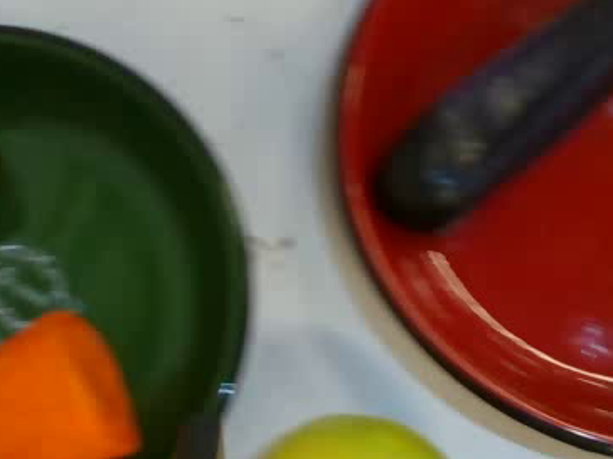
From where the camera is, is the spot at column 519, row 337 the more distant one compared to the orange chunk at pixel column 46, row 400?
Yep.
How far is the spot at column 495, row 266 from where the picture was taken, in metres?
About 0.411 m.
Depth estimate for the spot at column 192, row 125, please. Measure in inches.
About 15.8 in.
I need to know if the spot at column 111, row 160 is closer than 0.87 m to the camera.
Yep.
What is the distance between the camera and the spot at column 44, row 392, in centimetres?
About 34.8 cm.
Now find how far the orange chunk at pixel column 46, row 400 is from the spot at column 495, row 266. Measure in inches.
About 7.2 in.
